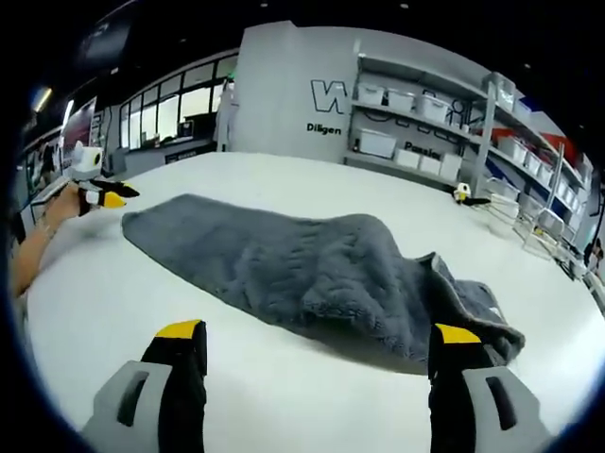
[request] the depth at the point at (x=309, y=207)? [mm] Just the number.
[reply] 427
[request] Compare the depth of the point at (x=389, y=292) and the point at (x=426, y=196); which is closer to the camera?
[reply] point at (x=389, y=292)
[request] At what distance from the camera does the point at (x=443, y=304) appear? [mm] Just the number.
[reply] 156
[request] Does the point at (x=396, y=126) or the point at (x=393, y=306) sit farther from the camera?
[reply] point at (x=396, y=126)
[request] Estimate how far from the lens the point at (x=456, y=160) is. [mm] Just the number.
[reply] 1735
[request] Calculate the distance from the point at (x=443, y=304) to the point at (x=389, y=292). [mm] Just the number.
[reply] 61
